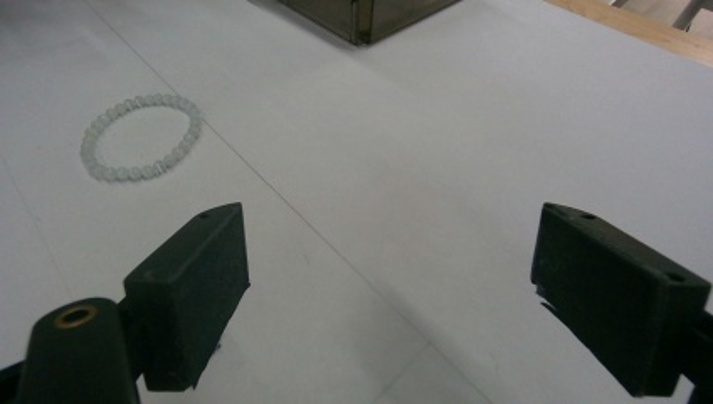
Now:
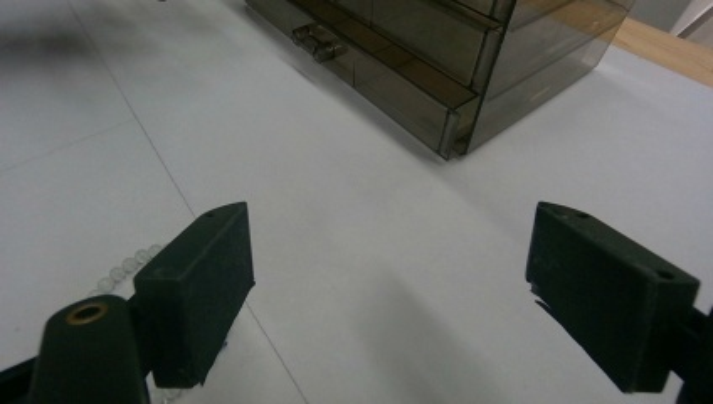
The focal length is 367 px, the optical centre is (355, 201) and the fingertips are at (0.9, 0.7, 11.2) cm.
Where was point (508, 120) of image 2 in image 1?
[403, 22]
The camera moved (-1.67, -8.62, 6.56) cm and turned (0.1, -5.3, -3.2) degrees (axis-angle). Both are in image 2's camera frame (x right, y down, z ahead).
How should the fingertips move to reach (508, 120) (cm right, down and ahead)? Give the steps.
Match in image 1: (403, 22)
Lens distortion: small
Without the rotation = (403, 22) rotated by (-0.1, 5.3, 3.2) degrees = (448, 24)
Shift in y = 24 − 120 = -96 px
Pixels from centre = 24 − 201 = -177 px
Depth = (focal length × move down − pixels from centre × move ahead) / shift = (367 × (-8.62) − (-177) × 6.56) / (-96) = (-3163.54 − (-1161.12)) / (-96) = -2002.42 / (-96) = 20.9 cm
Right of the camera = (x − centre x) × depth / focal length = (508 − 355) × 20.9 / 367 = 8.7 cm
Down from the camera = (y − centre y) × depth / focal length = (120 − 201) × 20.9 / 367 = -4.6 cm
Offset = (right, down, depth) − fingertips = (8.7, -4.6, 20.9) − (0.9, 0.7, 11.2) = (7.8, -5.3, 9.7) cm
If I closed now, would that point be between the fingertips? no
